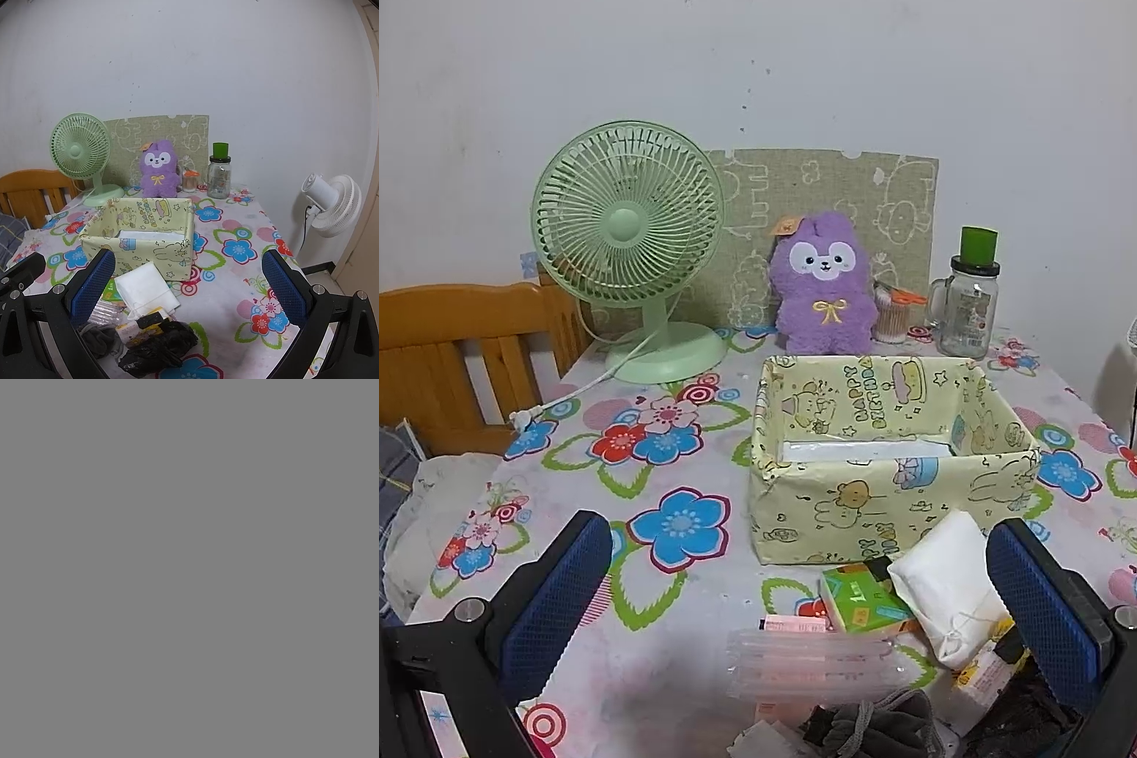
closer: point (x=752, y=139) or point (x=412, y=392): point (x=752, y=139)
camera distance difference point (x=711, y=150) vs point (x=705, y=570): 300 mm
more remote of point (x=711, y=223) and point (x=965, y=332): point (x=965, y=332)
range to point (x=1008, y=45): 495 mm
